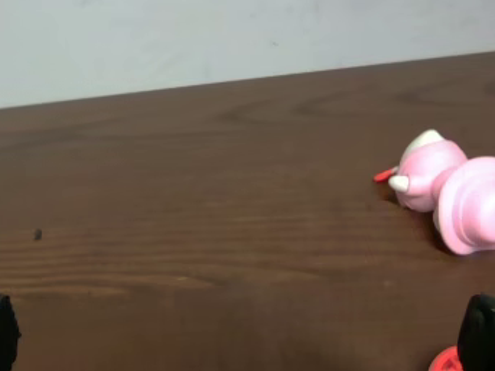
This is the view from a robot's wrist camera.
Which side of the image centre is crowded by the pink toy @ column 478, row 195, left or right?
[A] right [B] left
A

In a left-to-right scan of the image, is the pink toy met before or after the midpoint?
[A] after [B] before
A

